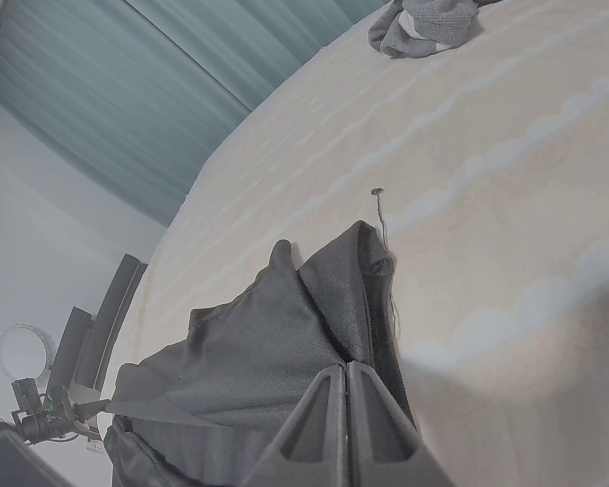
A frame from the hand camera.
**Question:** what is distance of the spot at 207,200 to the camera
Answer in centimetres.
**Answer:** 63.8 centimetres

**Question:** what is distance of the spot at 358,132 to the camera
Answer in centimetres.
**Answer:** 22.3 centimetres

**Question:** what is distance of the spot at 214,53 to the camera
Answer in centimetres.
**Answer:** 118.4 centimetres

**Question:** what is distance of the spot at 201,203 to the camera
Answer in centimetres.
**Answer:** 70.6 centimetres

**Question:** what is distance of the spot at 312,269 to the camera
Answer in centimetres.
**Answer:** 13.8 centimetres

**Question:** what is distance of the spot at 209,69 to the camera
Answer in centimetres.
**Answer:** 126.3 centimetres

